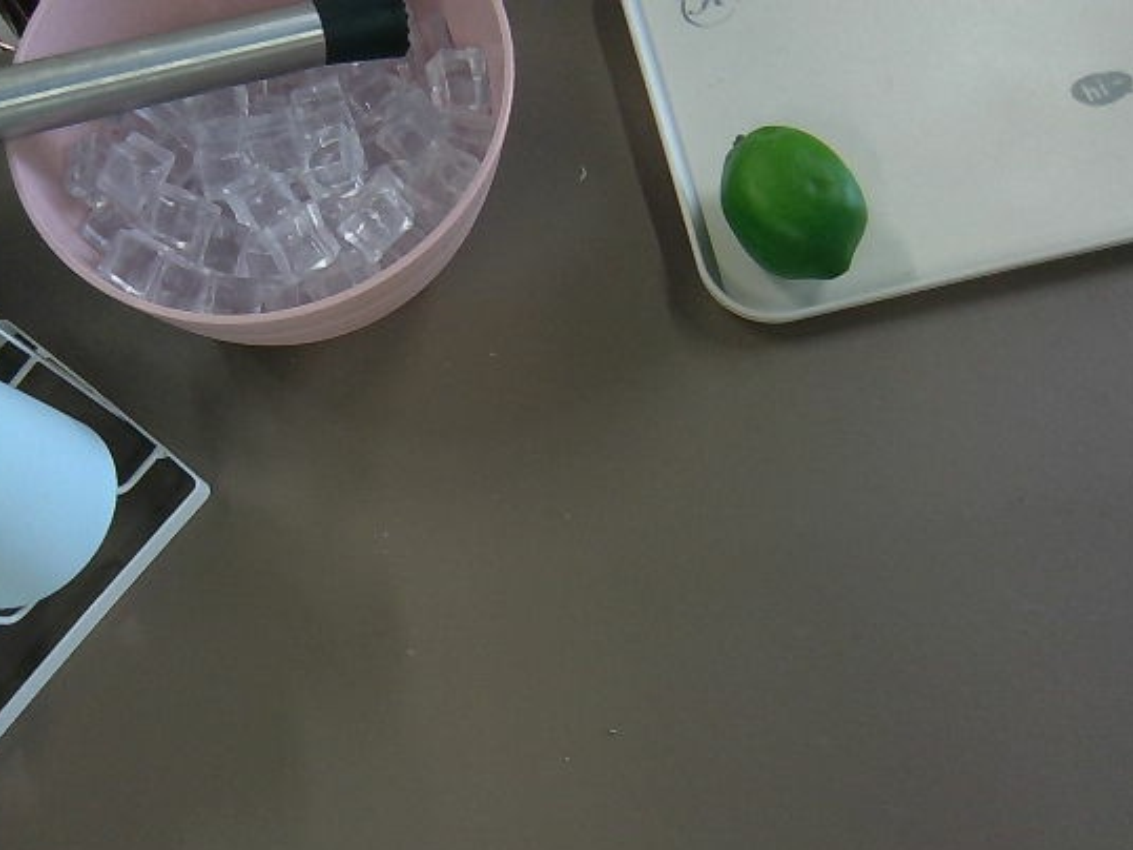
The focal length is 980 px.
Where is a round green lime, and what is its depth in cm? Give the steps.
Location: (797, 205)
Opposite edges: (721, 173), (862, 234)
Apparent size = √((862 − 721)² + (234 − 173)²) = 154 px
True size ≈ 6.3 cm
Distance from the camera = focal length × true size / apparent size = 980 × 6.3 / 154 = 40.1 cm
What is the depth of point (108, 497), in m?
0.346
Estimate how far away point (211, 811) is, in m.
0.407
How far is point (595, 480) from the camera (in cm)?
42.3
